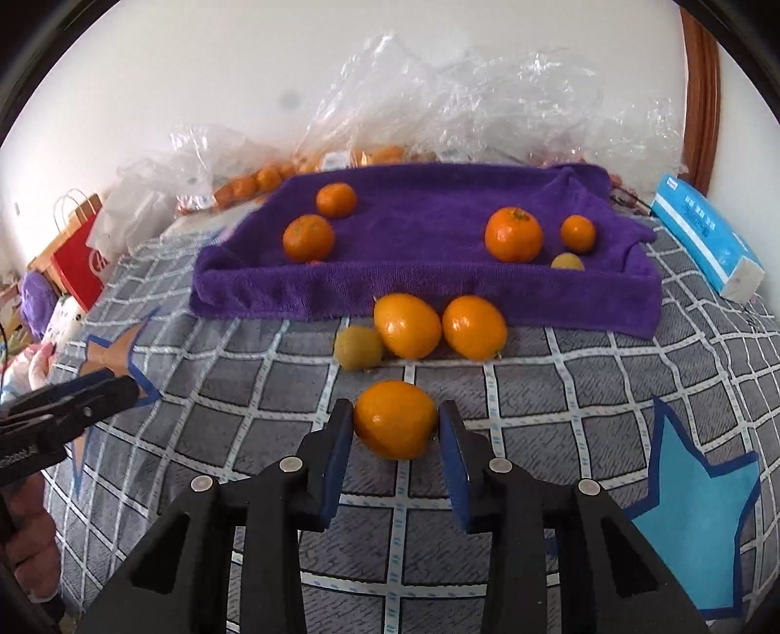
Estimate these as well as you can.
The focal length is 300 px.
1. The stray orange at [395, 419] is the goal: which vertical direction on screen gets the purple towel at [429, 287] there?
Down.
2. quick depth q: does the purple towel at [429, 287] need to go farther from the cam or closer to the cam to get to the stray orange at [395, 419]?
Closer.
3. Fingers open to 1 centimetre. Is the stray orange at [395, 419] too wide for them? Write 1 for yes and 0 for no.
1
